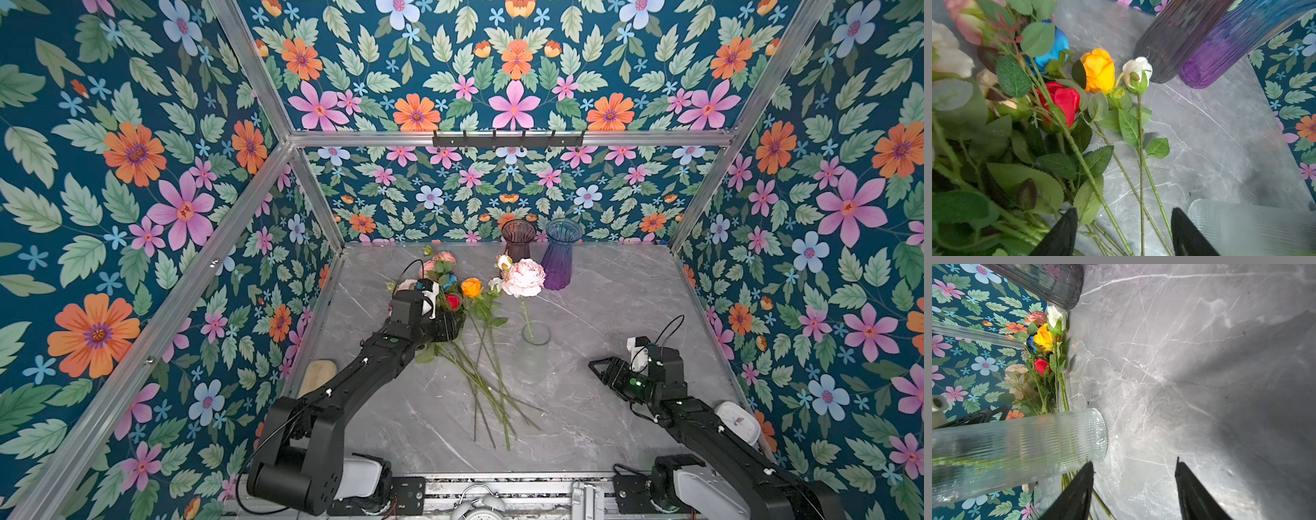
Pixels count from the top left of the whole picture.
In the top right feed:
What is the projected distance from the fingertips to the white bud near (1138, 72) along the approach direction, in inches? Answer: approximately 7.2in
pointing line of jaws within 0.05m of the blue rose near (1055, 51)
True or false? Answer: false
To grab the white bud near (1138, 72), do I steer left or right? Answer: right
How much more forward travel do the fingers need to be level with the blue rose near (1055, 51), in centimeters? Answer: approximately 15.3cm
